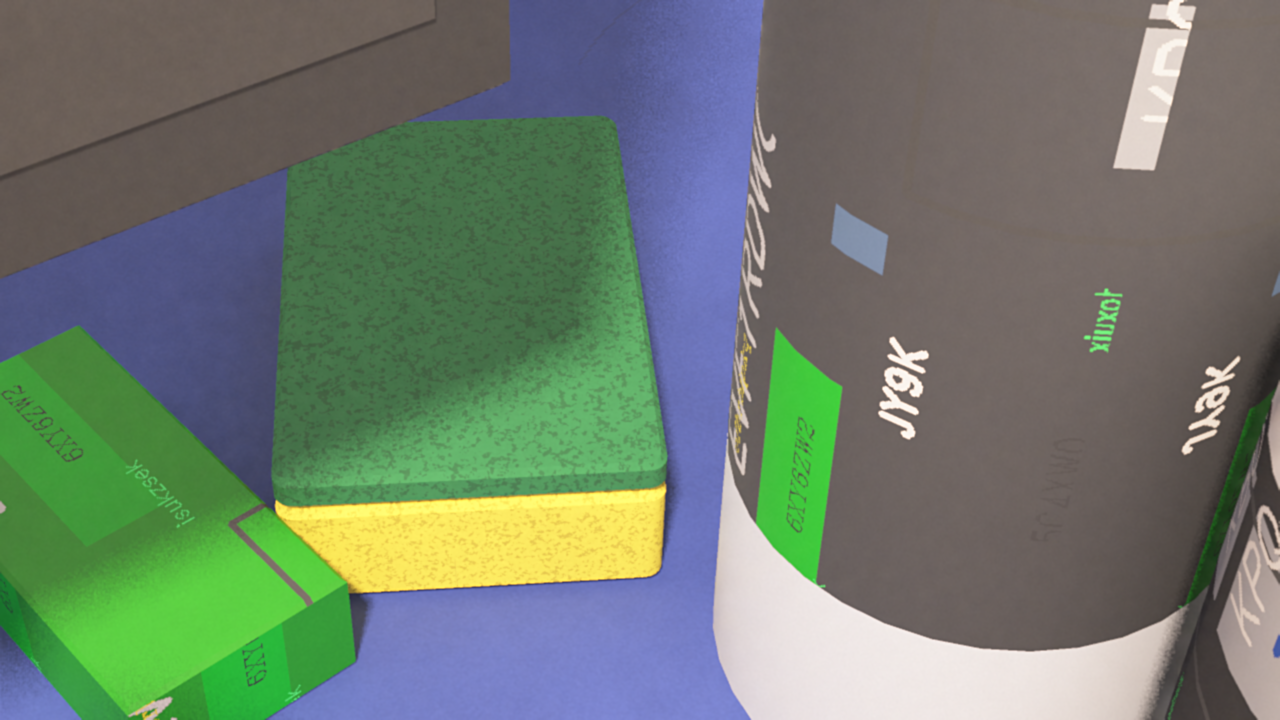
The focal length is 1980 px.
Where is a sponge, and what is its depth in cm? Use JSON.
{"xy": [468, 359], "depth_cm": 32.2}
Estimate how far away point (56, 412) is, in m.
0.32
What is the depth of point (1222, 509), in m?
0.26
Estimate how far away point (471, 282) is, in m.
0.34
